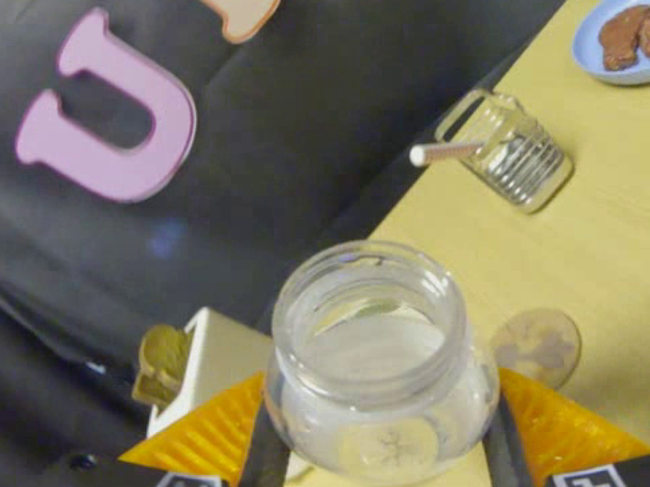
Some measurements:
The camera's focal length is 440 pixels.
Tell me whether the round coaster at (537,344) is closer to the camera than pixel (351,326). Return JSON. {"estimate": false}
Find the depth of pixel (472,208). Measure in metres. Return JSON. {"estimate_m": 0.429}
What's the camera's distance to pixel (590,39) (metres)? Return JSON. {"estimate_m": 0.381}
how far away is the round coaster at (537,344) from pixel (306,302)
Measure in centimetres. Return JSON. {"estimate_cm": 23.7}
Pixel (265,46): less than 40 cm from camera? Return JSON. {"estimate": false}
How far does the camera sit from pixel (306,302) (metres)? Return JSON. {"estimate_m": 0.110}
